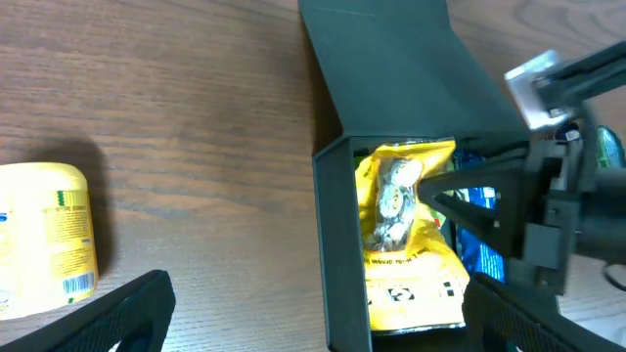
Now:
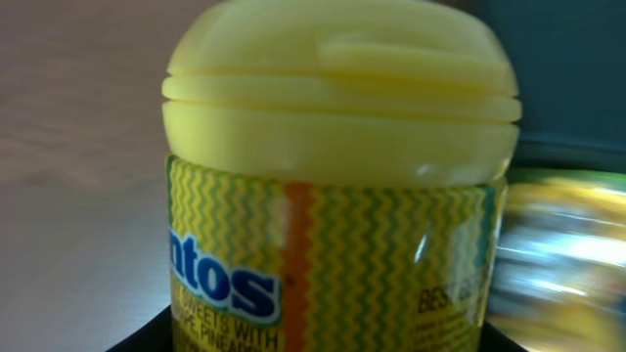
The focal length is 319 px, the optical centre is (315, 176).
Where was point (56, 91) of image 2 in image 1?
out of view
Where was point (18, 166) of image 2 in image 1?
out of view
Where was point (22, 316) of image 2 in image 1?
out of view
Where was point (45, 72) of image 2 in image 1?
out of view
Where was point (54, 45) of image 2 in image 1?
out of view
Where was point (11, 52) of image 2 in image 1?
out of view
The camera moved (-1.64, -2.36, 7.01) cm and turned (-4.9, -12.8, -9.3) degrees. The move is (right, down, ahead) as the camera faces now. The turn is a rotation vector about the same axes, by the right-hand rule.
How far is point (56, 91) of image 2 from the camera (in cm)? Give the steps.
Match in image 1: out of view, so can't triangulate
Estimated depth: about 20.8 cm
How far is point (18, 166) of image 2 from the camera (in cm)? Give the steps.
Match in image 1: out of view, so can't triangulate
Estimated depth: about 20.4 cm
